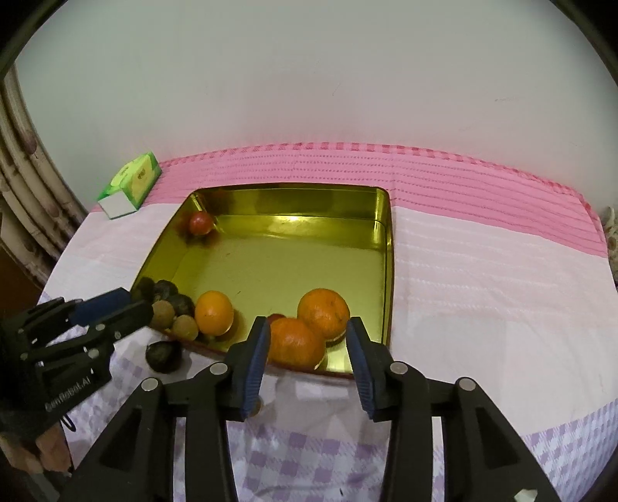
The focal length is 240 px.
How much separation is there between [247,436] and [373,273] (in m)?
0.18

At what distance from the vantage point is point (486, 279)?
0.19m

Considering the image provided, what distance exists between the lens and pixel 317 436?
143 millimetres

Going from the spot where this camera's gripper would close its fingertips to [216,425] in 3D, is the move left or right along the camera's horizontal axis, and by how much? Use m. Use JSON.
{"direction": "left", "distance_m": 0.026}

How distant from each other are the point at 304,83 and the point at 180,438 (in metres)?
0.48

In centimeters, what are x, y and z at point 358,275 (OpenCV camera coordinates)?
(4.9, 1.3, 22.1)

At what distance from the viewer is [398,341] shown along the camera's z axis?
17.8 centimetres

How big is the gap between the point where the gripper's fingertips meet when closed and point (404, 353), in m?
0.10

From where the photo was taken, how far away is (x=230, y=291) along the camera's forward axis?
230mm

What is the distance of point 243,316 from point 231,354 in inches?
5.08

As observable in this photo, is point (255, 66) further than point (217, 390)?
Yes

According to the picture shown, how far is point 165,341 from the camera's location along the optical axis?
0.618 ft

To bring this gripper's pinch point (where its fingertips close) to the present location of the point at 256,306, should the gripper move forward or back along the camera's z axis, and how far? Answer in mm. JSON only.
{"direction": "forward", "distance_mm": 88}

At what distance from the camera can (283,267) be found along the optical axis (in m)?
0.24

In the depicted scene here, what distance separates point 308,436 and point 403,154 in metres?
0.39

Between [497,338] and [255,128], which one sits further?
[255,128]

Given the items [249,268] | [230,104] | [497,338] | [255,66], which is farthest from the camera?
[230,104]

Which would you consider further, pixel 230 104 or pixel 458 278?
pixel 230 104

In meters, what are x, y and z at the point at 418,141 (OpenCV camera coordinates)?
(0.185, -0.200, 0.323)

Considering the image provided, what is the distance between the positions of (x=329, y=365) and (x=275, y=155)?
13.18 inches

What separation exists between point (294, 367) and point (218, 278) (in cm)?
14.7

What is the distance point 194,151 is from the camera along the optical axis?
1.436 ft

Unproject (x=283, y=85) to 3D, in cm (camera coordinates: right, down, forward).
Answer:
(-3.7, -28.6, 30.3)

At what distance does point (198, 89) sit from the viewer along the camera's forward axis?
1.055 ft

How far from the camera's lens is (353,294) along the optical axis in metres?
0.21

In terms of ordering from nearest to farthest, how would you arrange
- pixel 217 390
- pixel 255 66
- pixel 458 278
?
pixel 217 390, pixel 458 278, pixel 255 66

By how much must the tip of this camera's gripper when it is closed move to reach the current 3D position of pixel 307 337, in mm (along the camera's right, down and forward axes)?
(-1, 9, 10)
